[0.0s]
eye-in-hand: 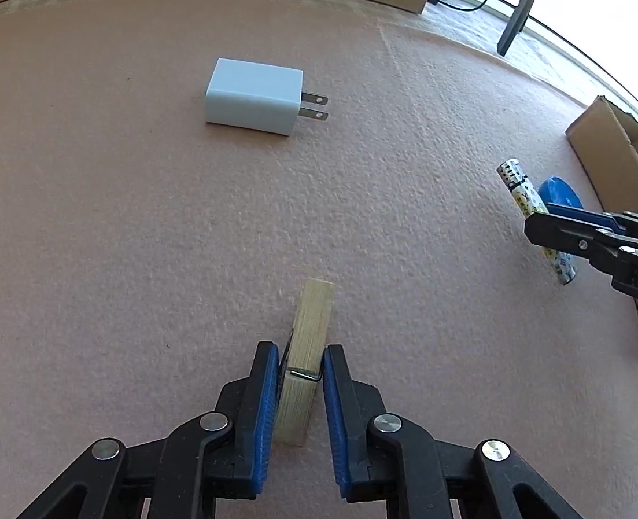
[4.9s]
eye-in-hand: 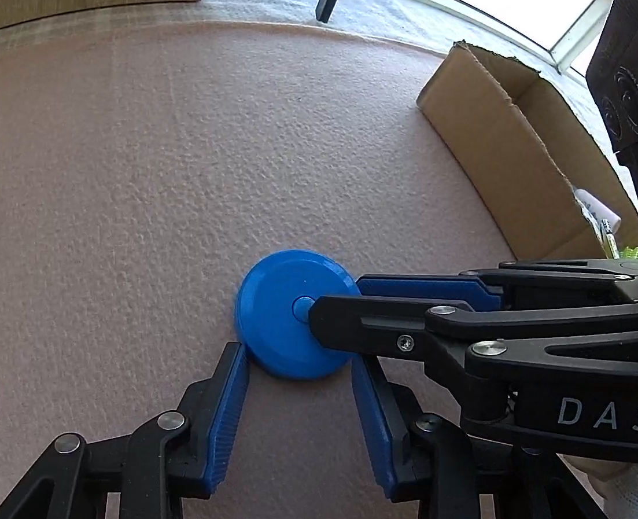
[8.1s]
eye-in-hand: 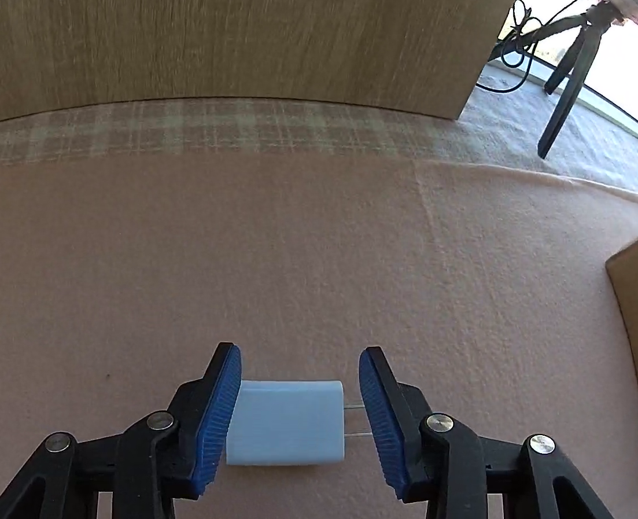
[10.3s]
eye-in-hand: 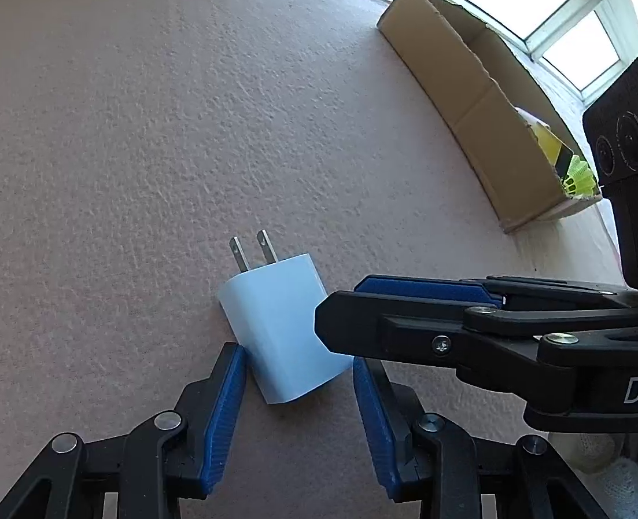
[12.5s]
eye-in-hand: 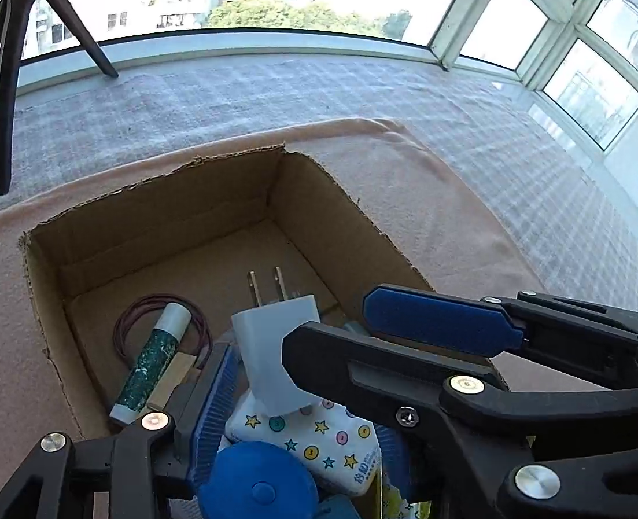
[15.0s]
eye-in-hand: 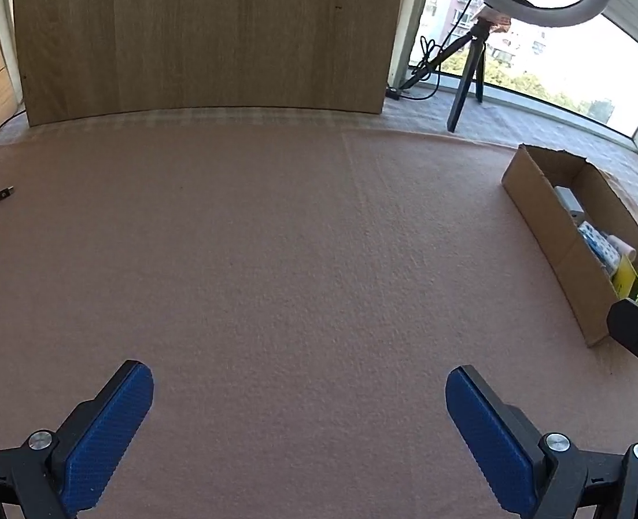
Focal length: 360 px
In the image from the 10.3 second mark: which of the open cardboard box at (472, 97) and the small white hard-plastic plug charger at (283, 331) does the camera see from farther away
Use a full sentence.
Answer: Ranking the open cardboard box at (472, 97) and the small white hard-plastic plug charger at (283, 331) by depth, the farther comes out as the open cardboard box.
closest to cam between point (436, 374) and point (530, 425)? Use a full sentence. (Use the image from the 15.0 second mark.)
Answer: In the comparison between point (436, 374) and point (530, 425), the closer to the camera is point (530, 425).
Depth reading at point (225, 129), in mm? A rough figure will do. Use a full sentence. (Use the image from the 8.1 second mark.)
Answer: Point (225, 129) sits 203 millimeters from the camera.
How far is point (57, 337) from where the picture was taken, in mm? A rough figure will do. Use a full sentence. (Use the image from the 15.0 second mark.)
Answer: Point (57, 337) appears at a camera distance of 223 millimeters.
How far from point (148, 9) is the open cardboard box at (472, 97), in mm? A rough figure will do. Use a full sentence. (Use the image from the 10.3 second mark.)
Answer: The straight-line distance between the open cardboard box at (472, 97) and point (148, 9) is 257 millimeters.
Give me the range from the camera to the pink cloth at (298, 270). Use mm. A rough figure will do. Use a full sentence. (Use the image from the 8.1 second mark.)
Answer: Seen from the camera, the pink cloth at (298, 270) lies at a depth of 176 millimeters.
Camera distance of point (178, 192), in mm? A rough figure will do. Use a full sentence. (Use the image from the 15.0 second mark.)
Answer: Point (178, 192) appears at a camera distance of 337 millimeters.
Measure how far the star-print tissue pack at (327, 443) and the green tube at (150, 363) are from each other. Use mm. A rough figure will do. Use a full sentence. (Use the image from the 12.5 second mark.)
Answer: distance from the star-print tissue pack at (327, 443) to the green tube at (150, 363) is roughly 91 millimeters
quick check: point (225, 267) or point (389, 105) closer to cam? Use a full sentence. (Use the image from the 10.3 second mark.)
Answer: Between point (389, 105) and point (225, 267), the nearer to the camera turns out to be point (225, 267).
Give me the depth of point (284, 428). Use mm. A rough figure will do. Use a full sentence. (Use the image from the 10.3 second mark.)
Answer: From the look of it, point (284, 428) is 127 millimeters from the camera.
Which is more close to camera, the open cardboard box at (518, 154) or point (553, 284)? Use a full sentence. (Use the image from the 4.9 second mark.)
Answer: When the open cardboard box at (518, 154) and point (553, 284) are compared by distance to the camera, the closer is point (553, 284).
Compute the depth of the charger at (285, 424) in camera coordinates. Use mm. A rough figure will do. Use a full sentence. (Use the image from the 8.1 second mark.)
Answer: The z-distance from the camera to the charger at (285, 424) is 123 millimeters.
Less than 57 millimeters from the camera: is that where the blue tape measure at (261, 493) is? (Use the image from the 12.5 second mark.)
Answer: no
